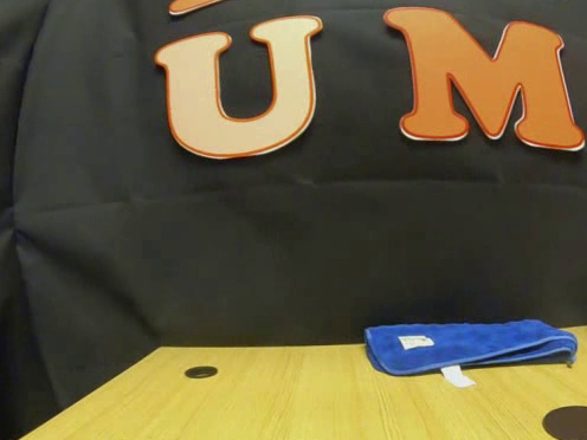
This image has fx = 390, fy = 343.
1. Depth reading at pixel x=301, y=220? Reply in plain English.
It's about 0.659 meters away.
2. Compare the depth of pixel x=504, y=103 and pixel x=136, y=157. Which is farther? Reply in plain English.
Probably pixel x=136, y=157.
3. Calculate the distance from pixel x=301, y=220 to pixel x=36, y=193. Reply in plain English.
Around 0.529 meters.
4. Give me the range from the camera to pixel x=36, y=193. Reply in plain English.
0.635 meters or so.
5. What's the as-the-crow-flies distance from pixel x=349, y=168 to pixel x=515, y=211? Reply in plain English.
Roughly 0.305 meters.
